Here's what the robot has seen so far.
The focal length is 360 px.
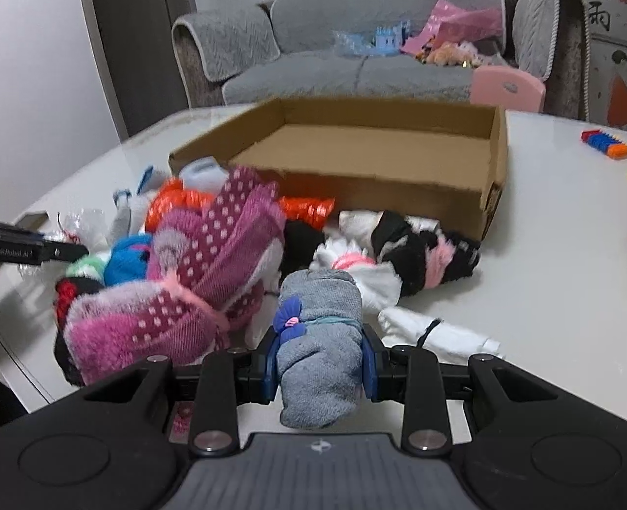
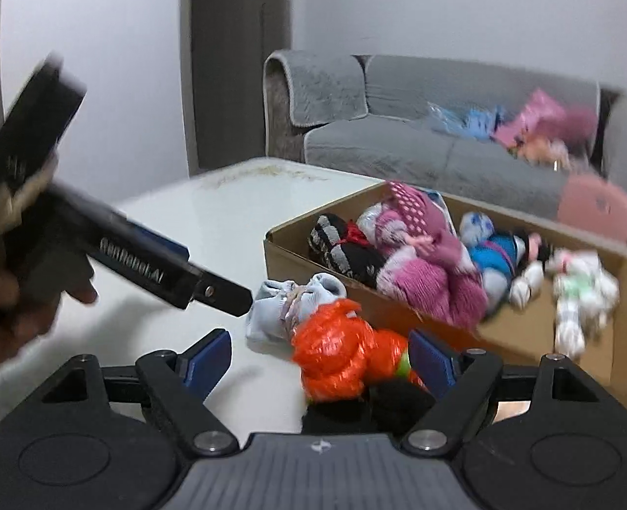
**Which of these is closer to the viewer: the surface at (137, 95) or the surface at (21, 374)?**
Of the surface at (137, 95) and the surface at (21, 374), the lower depth value goes to the surface at (21, 374).

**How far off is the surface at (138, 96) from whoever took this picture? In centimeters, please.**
In this image, the depth of the surface at (138, 96) is roughly 130.3 cm.

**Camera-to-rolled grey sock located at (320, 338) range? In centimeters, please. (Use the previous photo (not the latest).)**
The rolled grey sock located at (320, 338) lies at roughly 11.9 cm from the camera.

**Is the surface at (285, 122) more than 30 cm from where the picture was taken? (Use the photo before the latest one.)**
Yep.

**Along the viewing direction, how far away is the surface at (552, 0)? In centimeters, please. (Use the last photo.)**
The camera is separated from the surface at (552, 0) by 108.3 cm.

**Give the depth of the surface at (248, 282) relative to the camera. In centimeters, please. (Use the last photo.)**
The surface at (248, 282) lies at roughly 34.5 cm from the camera.

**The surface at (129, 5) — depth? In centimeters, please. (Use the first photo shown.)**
From the lens, the surface at (129, 5) is about 172.8 cm away.

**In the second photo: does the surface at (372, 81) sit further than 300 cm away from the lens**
Nope.

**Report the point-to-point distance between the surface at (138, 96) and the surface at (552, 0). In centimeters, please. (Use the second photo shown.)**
Taking depth into account, the surface at (138, 96) and the surface at (552, 0) are 191.8 cm apart.

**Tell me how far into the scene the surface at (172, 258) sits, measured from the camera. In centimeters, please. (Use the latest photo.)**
The z-distance from the camera to the surface at (172, 258) is 17.0 cm.

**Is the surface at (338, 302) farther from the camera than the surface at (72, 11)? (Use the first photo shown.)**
Nope.

